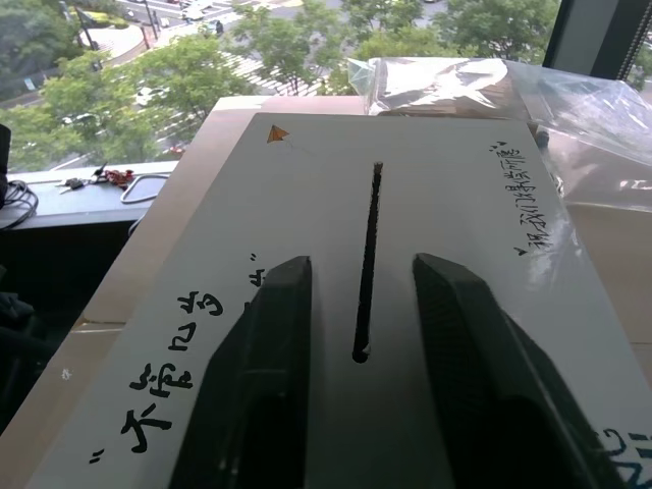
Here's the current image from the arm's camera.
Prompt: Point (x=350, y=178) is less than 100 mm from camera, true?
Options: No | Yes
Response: No

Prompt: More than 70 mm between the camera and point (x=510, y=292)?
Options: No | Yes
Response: Yes

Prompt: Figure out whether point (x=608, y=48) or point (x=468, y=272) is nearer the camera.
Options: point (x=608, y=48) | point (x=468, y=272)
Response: point (x=468, y=272)

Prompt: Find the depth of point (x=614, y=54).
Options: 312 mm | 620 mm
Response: 620 mm

